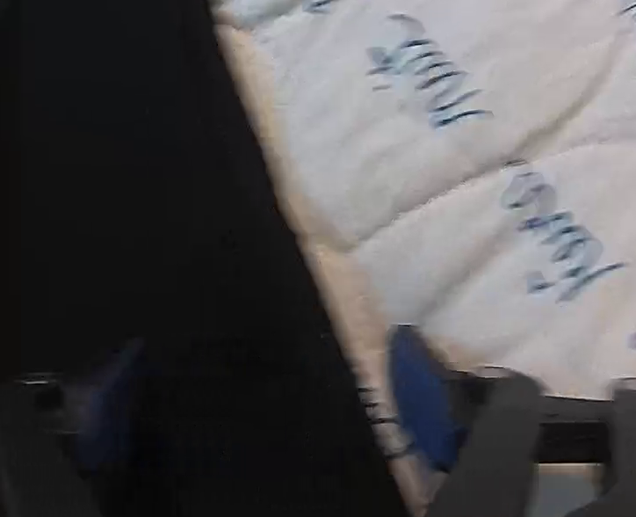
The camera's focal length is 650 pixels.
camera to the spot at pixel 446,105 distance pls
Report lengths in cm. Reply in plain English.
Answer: The spot at pixel 446,105 appears at a camera distance of 15.5 cm.
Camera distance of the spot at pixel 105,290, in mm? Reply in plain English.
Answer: The range from the camera to the spot at pixel 105,290 is 162 mm.
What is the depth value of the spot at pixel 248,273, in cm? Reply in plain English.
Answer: The estimated depth of the spot at pixel 248,273 from the camera is 15.4 cm.
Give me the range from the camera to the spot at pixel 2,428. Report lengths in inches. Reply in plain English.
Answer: The spot at pixel 2,428 lies at roughly 2.8 in from the camera.
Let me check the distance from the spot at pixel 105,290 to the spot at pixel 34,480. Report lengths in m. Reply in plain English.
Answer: From the spot at pixel 105,290 to the spot at pixel 34,480 it is 0.102 m.
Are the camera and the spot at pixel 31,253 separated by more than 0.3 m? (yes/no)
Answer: No
